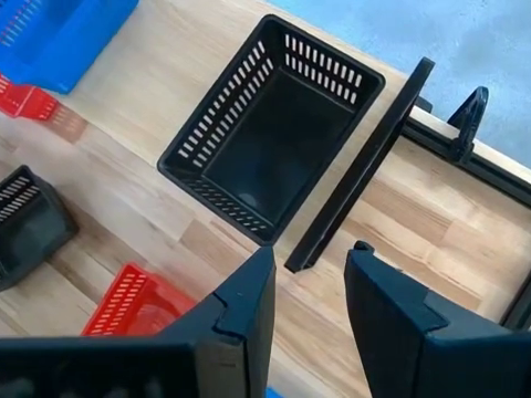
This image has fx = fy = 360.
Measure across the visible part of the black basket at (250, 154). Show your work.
Real span ~ 15.4 cm
Edge pixels: (211, 208), (328, 46)
Apparent span = sqrt((328 - 211)**2 + (208 - 46)**2) = 200 px
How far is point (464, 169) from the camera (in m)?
0.438
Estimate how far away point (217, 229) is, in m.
0.474
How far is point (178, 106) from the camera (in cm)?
34.5
